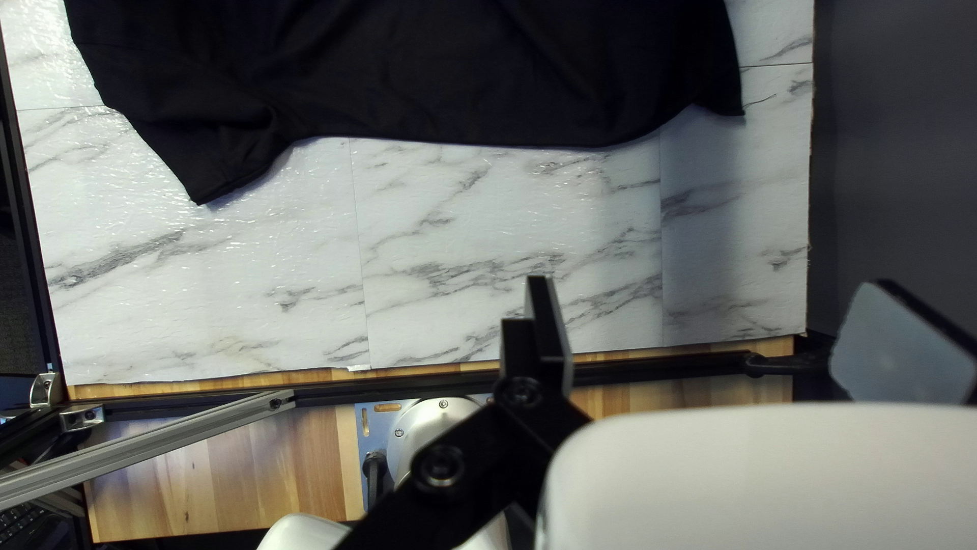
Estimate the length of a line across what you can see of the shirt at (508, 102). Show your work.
Actual size ≈ 60.4 cm
Opposite edges: (104, 102), (740, 102)
Apparent size = 740 − 104 = 636 px
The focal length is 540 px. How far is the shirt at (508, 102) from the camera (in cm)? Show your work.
Depth = focal length × actual size ÷ apparent size = 540 × 60.4 ÷ 636 = 51.3 cm
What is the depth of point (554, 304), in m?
0.124
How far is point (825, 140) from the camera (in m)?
0.544
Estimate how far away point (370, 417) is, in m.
0.569
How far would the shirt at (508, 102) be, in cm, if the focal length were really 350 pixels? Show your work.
Depth = focal length × actual size ÷ apparent size = 350 × 60.4 ÷ 636 = 33.2 cm
